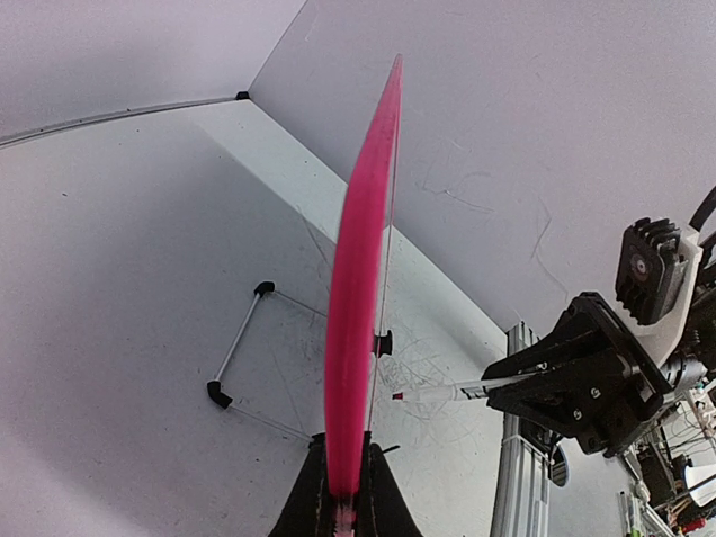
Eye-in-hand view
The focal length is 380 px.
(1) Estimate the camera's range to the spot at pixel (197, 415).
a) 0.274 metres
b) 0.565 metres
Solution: a)
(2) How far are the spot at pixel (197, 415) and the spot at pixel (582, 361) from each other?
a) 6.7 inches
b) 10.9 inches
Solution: b)
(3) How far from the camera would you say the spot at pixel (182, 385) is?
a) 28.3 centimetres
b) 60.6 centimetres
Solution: a)
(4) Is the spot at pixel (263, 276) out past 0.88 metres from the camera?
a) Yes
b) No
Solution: b)
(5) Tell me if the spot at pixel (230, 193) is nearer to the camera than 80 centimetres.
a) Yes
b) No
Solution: a)
